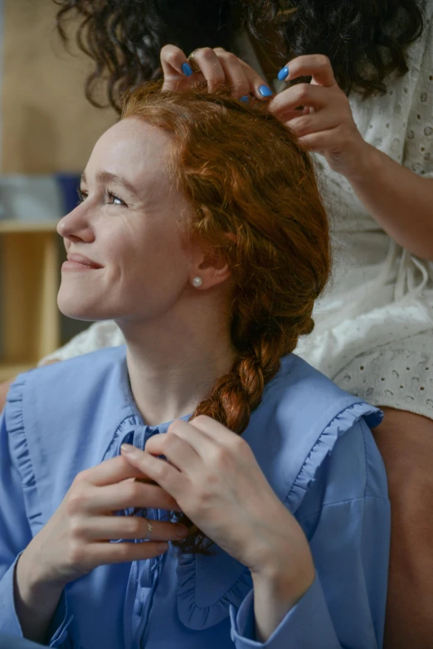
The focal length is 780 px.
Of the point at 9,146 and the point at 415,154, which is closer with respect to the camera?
the point at 415,154

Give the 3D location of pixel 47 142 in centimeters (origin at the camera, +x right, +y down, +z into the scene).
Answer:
(-61, -66, 283)

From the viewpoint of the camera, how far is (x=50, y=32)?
2.83 m

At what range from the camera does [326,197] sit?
117cm

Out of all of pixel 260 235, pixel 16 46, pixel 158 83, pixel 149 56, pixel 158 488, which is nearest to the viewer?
pixel 158 488

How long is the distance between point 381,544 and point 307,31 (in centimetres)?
74

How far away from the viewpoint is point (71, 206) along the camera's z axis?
9.08 feet

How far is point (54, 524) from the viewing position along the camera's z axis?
2.66 feet

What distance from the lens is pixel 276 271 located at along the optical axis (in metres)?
0.92

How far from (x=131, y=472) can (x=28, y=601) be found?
0.69ft

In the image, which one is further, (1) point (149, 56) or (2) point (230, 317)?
(1) point (149, 56)

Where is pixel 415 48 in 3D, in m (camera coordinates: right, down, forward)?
(0.30, -0.41, 1.17)

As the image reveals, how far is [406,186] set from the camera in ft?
3.51

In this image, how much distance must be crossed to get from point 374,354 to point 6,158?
2102 millimetres

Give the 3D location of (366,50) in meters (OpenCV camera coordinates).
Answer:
(0.22, -0.41, 1.16)

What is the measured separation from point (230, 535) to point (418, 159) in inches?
28.1

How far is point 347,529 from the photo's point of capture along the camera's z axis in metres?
0.84

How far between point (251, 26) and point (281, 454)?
69cm

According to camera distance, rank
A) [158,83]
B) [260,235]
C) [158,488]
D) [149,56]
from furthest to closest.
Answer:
[149,56] > [158,83] > [260,235] > [158,488]

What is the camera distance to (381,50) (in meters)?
1.17

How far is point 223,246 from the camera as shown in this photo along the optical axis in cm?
89

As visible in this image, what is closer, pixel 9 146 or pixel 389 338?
pixel 389 338

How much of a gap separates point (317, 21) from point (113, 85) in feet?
1.21
